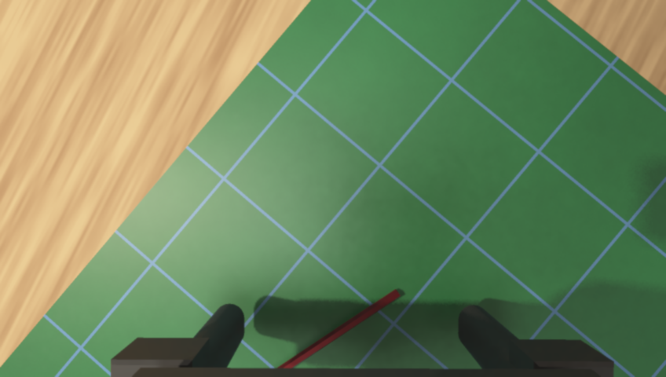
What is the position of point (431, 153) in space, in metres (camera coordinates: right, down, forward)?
(0.050, -0.018, 0.157)

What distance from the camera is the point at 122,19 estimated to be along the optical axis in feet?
0.54

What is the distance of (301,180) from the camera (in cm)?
15.8

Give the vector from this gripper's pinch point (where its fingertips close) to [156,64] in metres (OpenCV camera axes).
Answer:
(-0.101, -0.127, 0.021)

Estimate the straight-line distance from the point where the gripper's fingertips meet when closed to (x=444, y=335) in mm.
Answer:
50

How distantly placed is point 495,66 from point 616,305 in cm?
13.3

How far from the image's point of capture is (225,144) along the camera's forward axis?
0.16 metres

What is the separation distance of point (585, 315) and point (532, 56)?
0.13 metres

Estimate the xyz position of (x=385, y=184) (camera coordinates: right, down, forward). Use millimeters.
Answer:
(26, -2, 157)

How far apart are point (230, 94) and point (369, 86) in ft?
0.24

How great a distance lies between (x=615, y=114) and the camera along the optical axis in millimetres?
156

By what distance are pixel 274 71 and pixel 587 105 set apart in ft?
0.52

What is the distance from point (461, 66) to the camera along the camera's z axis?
15.8 cm

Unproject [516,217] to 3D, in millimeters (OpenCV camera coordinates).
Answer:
(92, 15, 156)

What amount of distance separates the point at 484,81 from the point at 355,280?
120mm

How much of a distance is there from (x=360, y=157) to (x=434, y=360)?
0.353ft

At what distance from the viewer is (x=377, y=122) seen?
0.519ft

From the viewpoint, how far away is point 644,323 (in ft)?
0.50

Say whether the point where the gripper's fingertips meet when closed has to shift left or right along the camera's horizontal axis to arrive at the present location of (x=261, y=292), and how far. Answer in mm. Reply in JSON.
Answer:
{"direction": "left", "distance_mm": 44}

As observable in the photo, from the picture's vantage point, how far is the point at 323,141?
0.520ft

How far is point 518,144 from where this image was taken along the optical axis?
0.16 metres
